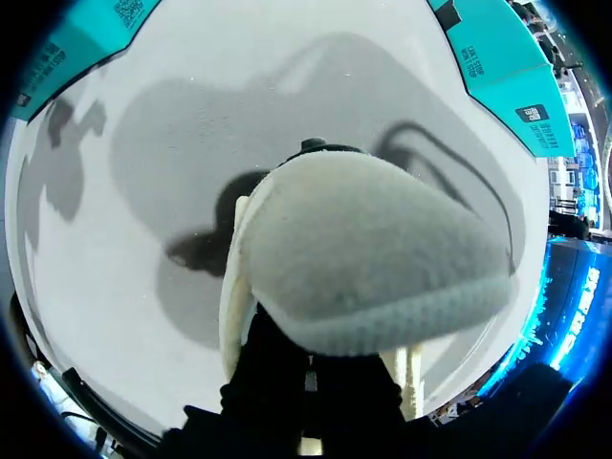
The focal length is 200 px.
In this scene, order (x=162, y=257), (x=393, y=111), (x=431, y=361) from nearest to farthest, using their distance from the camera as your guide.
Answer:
(x=162, y=257) < (x=393, y=111) < (x=431, y=361)

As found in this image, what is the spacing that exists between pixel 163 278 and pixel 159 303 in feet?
0.082

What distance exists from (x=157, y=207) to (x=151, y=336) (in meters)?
0.121

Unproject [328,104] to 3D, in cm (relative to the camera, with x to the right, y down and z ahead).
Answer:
(1.5, -8.6, 13.2)

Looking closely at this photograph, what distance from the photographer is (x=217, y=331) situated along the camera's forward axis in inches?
5.26

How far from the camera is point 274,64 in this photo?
12.0 cm

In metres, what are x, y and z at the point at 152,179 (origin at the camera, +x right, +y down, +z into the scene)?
(-0.112, -0.030, 0.113)

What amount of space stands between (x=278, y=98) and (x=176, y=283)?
15.5 cm

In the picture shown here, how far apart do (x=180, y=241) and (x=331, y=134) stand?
132 mm

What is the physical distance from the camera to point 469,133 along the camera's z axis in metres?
0.164

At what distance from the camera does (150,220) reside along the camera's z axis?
11.6cm

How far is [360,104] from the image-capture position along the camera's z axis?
5.38 inches

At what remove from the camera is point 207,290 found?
130mm

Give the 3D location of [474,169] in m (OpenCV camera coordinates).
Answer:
(0.192, -0.059, 0.169)

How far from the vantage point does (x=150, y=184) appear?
0.371ft

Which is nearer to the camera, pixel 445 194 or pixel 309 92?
pixel 309 92

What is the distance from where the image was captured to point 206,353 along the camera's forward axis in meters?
0.133

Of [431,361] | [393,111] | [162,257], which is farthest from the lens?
[431,361]

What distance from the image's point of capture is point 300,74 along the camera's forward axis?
125mm

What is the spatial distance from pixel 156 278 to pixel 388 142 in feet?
0.698

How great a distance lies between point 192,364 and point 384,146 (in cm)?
25.6

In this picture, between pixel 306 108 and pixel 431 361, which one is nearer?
pixel 306 108

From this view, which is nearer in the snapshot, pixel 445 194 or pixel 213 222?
pixel 213 222
